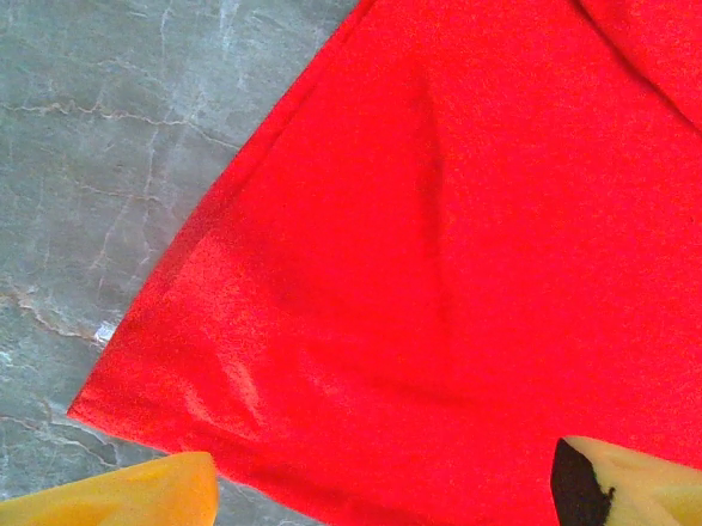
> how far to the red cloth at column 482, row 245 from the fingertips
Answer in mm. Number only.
90
